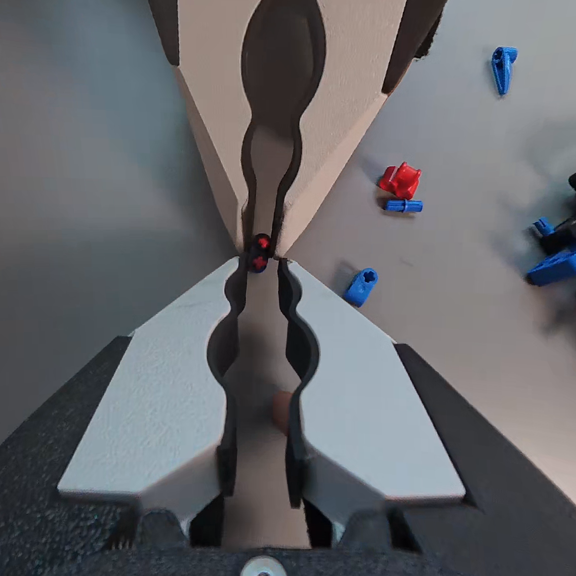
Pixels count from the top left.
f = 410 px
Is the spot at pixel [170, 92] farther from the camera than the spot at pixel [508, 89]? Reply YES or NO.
NO.
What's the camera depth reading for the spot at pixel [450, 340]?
Its depth is about 6.8 inches.
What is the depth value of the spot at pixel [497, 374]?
It's 6.8 inches away.
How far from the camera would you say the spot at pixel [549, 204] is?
I'd estimate 7.7 inches.
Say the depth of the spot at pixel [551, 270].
6.8 inches from the camera.
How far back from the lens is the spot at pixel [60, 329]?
I'd say 5.6 inches.
